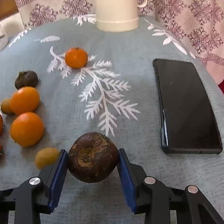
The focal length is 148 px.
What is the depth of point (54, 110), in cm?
19.2
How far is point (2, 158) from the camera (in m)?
0.156
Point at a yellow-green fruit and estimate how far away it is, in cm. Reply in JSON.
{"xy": [46, 157], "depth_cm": 13.1}
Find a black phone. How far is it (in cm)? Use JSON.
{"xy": [186, 106], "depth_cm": 15.5}
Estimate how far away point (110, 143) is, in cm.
11.2
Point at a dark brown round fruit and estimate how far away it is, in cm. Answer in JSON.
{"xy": [92, 157], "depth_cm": 10.6}
